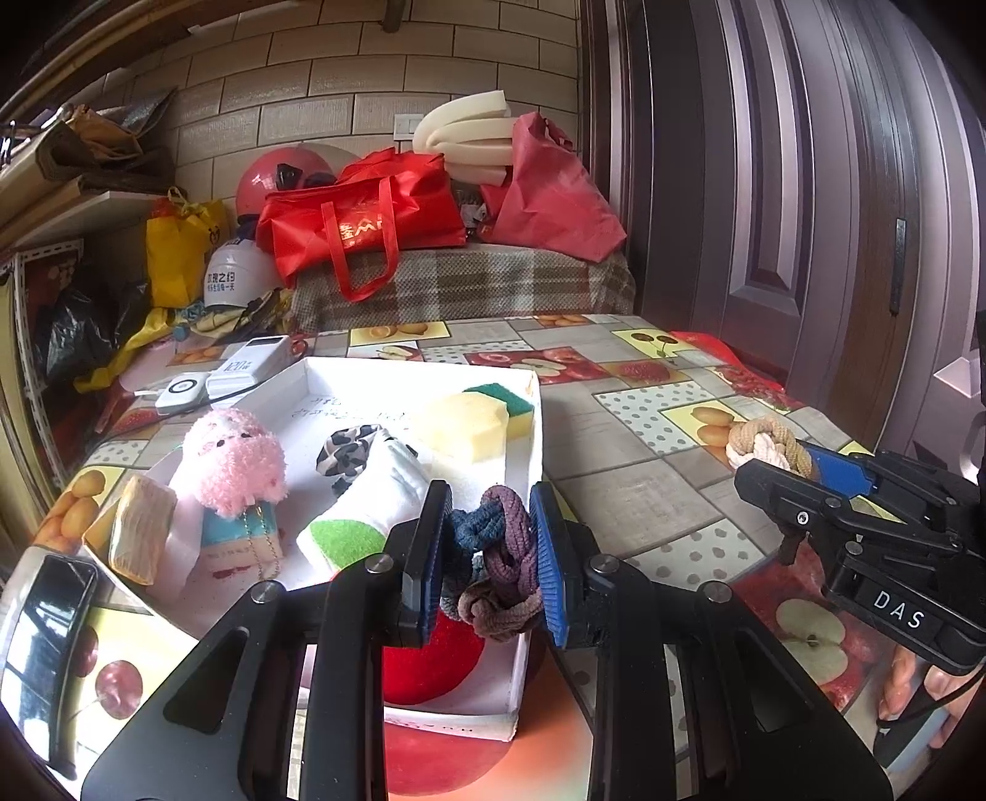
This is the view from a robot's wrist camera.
(1) The red plush at (416, 674) is the destination. Which way should the pink fluffy plush at (234, 460) be pushed: left or right?
Solution: Right.
(2) Getting the pink fluffy plush at (234, 460) to the yellow sponge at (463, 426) means moving it which way on screen, right or left?
Solution: Right.
(3) To be at the shallow white cardboard tray at (320, 396), must the yellow sponge go farther from the camera or closer to it?
Solution: Farther.
(4) What depth direction, closer to the camera or farther from it, takes the red plush at (416, 674) to the pink fluffy plush at (234, 460)?
Solution: Farther.
(5) Going by the picture alone, is the shallow white cardboard tray at (320, 396) up or down from the red plush at (416, 674)? One word.
Solution: Up.
